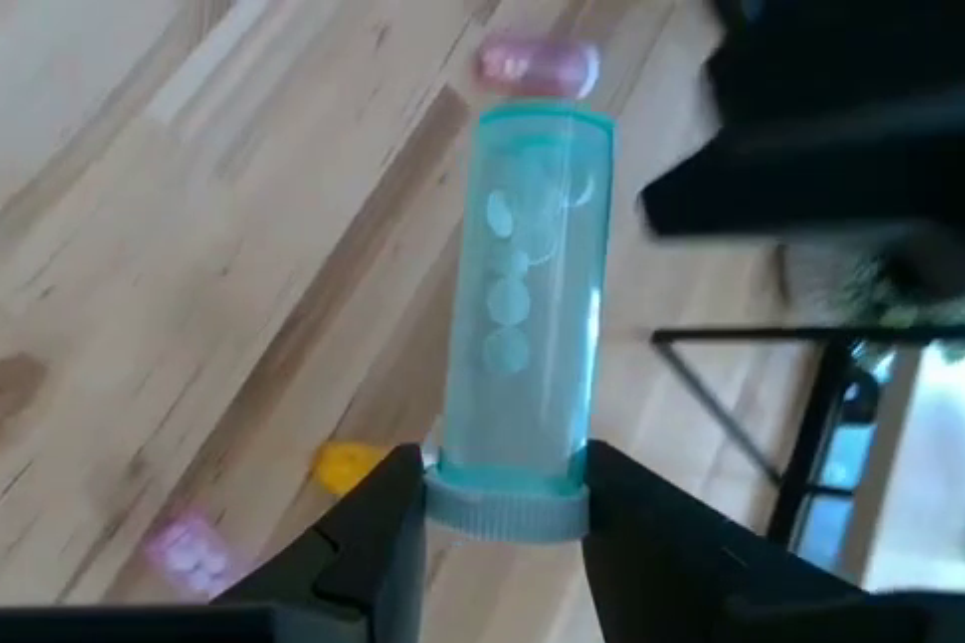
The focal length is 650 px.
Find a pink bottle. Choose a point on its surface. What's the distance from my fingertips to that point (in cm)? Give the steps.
Where the fingertips would meet: pixel (507, 468), depth ≈ 10.9 cm
Pink bottle: pixel (532, 66), depth ≈ 33.7 cm
Forward = object depth - fingertip depth = 33.7 - 10.9 = 22.8 cm
Right of the fingertips ≈ 3.5 cm
Down from the fingertips ≈ -17.2 cm
Distance = √(forward² + right² + down²) = √(22.8² + 3.5² + (-17.2)²) = 28.8 cm
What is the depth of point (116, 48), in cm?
22.4
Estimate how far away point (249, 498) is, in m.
0.255
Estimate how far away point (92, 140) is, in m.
0.220
